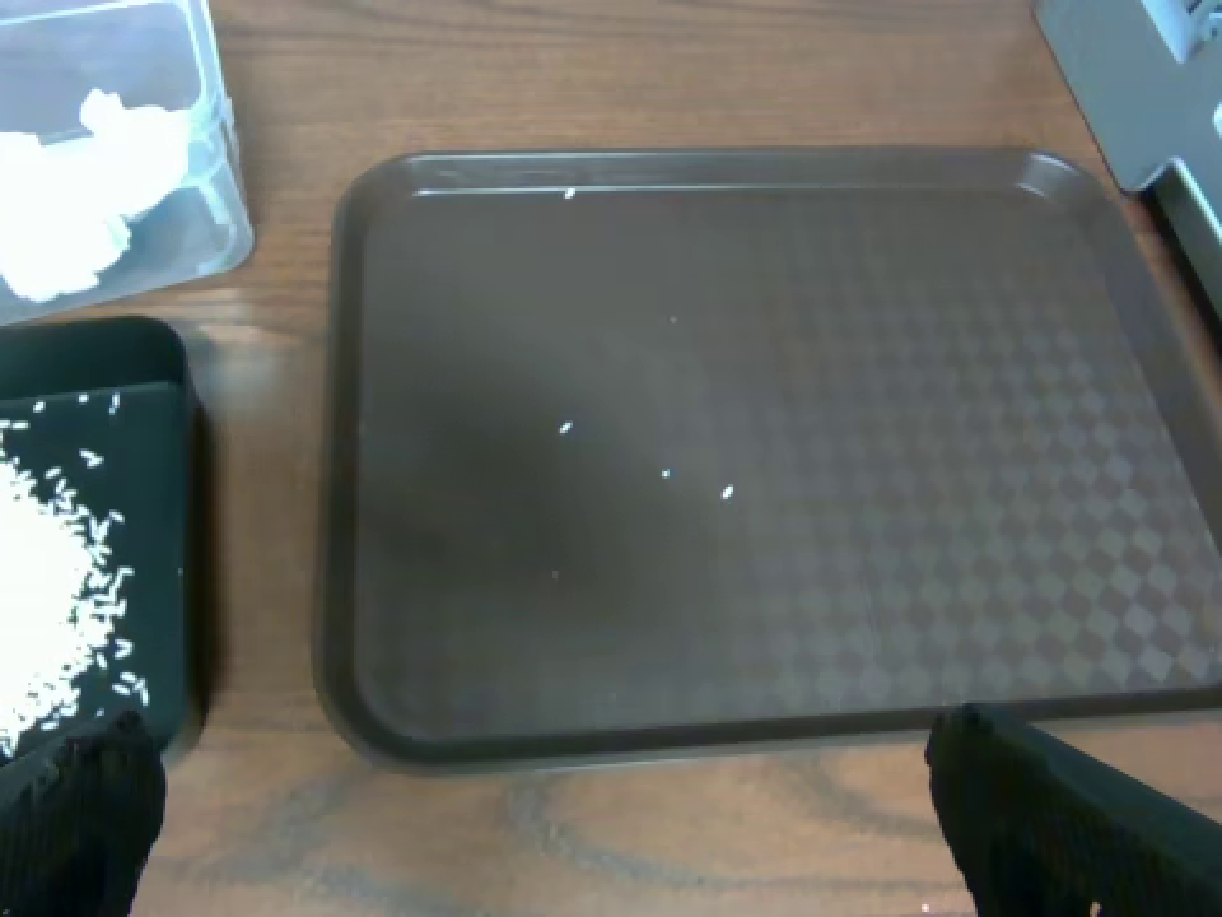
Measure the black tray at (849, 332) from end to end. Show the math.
Real span ≈ 41.2 cm
Edges: (329, 468), (1219, 422)
Apparent span = √((1219 − 329)² + (468 − 422)²) = 891 px
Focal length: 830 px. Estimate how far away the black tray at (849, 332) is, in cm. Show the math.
Depth = focal length × real span ÷ apparent span = 830 × 41.2 ÷ 891 = 38.4 cm
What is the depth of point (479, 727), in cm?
32.1
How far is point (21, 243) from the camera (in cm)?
36.0
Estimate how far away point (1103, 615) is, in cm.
35.1
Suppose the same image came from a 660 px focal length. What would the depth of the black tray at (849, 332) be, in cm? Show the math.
Depth = focal length × real span ÷ apparent span = 660 × 41.2 ÷ 891 = 30.5 cm
